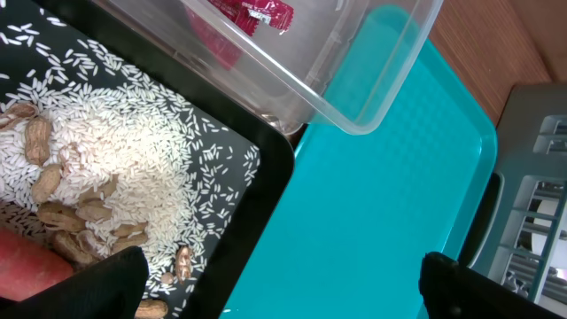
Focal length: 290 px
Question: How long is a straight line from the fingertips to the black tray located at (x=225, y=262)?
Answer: 15.3 cm.

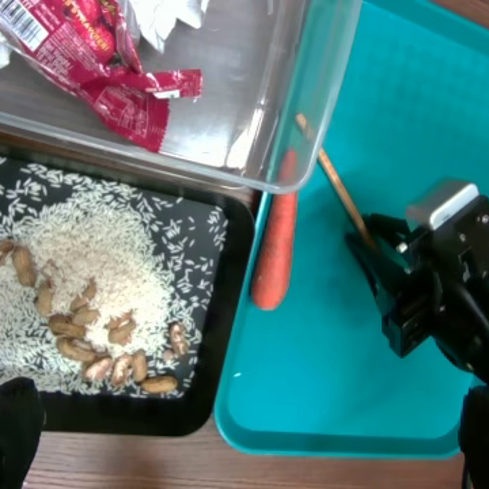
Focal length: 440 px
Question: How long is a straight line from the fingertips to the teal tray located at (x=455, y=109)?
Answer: 40.2 cm.

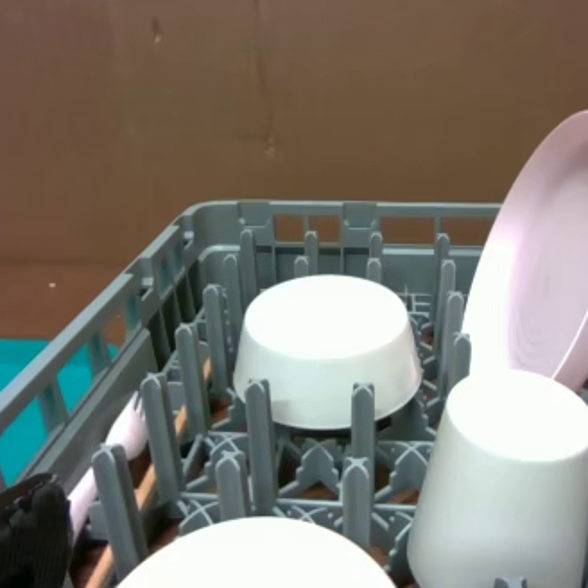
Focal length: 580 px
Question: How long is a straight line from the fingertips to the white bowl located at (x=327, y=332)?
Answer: 23.1 cm.

